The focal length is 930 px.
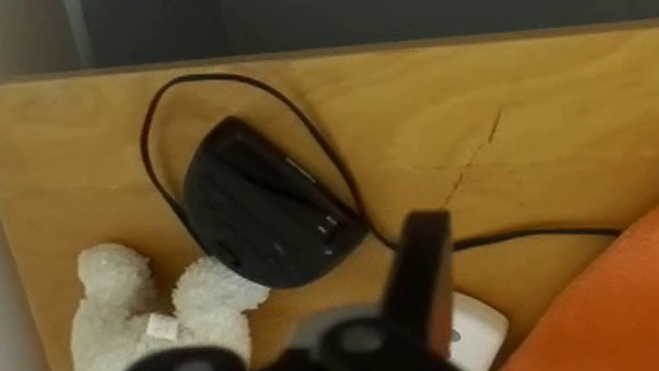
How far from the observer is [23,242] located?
0.65 meters

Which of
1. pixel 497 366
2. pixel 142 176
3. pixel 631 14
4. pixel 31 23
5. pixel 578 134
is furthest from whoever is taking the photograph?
pixel 31 23

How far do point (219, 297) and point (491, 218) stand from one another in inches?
6.36

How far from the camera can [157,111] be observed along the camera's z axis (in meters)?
0.57

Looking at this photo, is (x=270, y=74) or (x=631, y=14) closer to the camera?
(x=270, y=74)

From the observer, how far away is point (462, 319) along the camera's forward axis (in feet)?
1.65

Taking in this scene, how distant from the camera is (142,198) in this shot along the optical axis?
23.49 inches

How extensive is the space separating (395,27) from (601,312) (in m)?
0.35

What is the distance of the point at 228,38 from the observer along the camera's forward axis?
2.660ft

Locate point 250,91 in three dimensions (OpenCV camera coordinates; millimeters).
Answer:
(-42, -53, 536)

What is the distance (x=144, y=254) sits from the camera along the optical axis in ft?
2.01

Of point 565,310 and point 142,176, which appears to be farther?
point 142,176

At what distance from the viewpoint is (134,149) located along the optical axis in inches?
23.06

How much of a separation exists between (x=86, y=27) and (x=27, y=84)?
78 mm

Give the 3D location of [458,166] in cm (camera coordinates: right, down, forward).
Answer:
(6.9, -1.0, 49.9)

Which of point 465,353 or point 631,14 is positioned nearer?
point 465,353

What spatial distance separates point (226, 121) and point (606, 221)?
0.22m

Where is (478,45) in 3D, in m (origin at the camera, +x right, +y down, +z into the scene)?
(0.075, -0.071, 0.468)

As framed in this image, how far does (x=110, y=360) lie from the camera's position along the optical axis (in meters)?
0.56

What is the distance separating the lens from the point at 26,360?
751 mm

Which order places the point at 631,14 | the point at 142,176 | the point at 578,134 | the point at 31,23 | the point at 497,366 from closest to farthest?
the point at 578,134, the point at 497,366, the point at 142,176, the point at 631,14, the point at 31,23

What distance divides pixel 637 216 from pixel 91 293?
32.6cm

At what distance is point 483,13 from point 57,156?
315 mm
